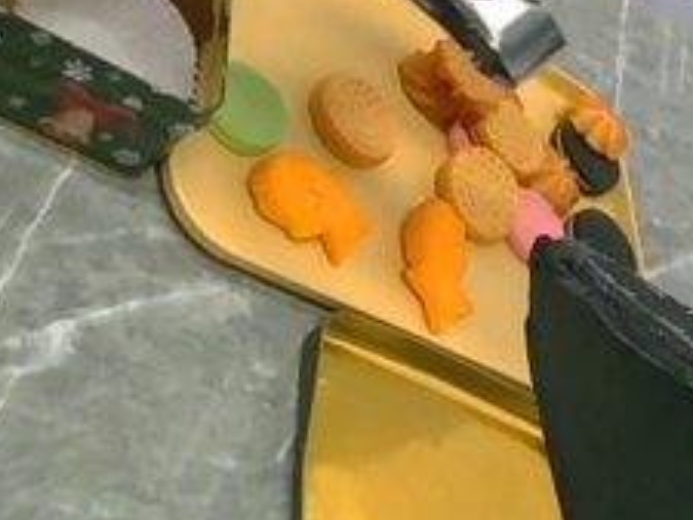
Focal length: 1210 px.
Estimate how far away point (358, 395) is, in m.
0.493
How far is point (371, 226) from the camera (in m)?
0.536
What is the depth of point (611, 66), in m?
0.784
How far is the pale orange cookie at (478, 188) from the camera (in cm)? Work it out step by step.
Real span ≈ 4.6 cm
Opposite edges: (454, 156), (509, 230)
Span in pixels = √((509 − 454)² + (230 − 156)²) = 92 px
Depth = focal length × real span / span in pixels = 1210 × 4.6 / 92 = 60.5 cm
